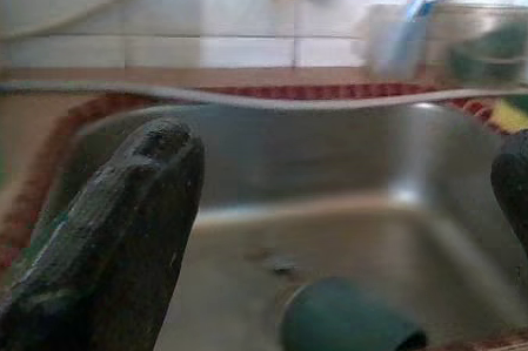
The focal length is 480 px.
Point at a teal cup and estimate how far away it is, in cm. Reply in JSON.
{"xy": [342, 326], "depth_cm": 35.3}
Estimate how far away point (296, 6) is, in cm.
54.4
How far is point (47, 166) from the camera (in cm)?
33.5
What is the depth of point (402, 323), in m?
0.344
